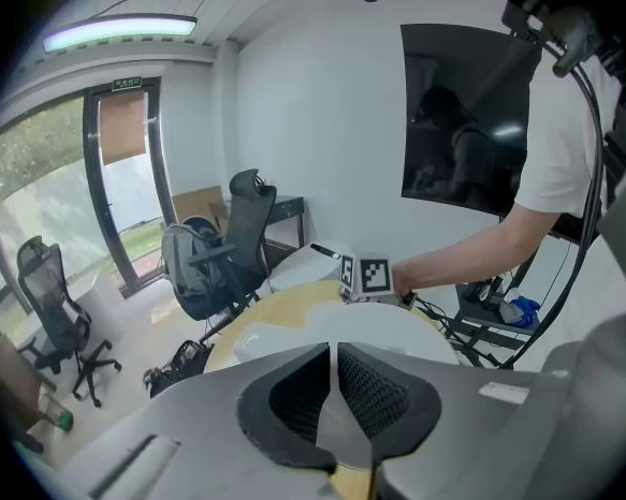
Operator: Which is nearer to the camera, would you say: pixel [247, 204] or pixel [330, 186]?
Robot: pixel [247, 204]
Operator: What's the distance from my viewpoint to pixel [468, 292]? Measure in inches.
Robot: 19.5 inches
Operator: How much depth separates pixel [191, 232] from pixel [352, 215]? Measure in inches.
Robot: 18.8 inches
